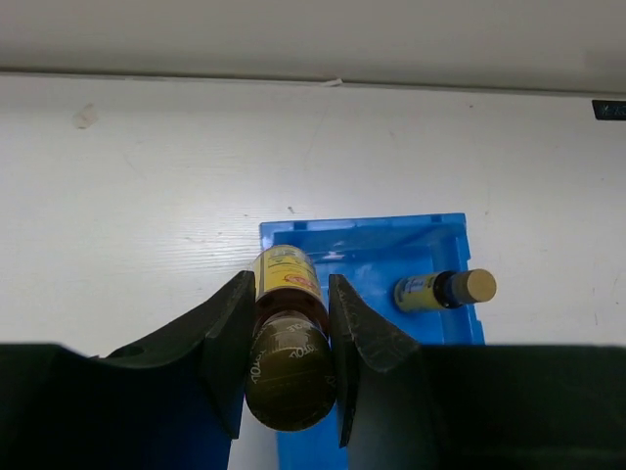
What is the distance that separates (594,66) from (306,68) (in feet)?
1.344

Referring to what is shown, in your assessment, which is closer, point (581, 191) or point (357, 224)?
point (357, 224)

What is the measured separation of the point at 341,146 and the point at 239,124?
13.3 cm

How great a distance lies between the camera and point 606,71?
1.815 feet

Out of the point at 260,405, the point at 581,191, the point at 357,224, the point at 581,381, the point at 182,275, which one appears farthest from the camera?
the point at 581,191

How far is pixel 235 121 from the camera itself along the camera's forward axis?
0.480 metres

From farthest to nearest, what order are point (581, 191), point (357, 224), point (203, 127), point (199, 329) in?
point (581, 191)
point (203, 127)
point (357, 224)
point (199, 329)

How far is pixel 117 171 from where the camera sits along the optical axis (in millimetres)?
444

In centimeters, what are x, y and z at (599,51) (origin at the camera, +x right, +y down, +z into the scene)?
(39.2, -25.0, 50.7)

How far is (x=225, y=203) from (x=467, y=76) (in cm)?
38.6

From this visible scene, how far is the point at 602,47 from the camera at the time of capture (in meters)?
0.501

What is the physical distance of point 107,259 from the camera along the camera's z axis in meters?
0.423

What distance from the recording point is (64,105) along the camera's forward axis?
0.450 metres

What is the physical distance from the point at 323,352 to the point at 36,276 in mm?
417

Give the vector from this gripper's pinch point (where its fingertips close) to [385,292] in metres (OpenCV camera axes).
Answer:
(0.102, 0.048, 0.315)

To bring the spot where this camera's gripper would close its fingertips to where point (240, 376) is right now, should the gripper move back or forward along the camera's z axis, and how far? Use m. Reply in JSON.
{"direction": "back", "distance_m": 0.043}

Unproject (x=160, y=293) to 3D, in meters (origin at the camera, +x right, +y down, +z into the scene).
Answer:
(-0.161, 0.060, 0.425)

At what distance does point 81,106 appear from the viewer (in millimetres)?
453

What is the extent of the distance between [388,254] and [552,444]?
0.453 m

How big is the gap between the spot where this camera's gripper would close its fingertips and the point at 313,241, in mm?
246

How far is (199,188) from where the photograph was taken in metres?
0.455

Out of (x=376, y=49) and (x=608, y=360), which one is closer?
(x=608, y=360)

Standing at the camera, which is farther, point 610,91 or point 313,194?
point 610,91

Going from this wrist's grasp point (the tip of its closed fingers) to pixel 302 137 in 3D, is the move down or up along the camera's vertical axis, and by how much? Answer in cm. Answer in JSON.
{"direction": "up", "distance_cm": 14.6}

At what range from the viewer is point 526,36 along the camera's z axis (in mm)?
472

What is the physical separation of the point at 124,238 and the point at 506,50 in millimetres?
529

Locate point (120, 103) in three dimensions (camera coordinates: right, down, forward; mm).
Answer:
(-224, -164, 461)
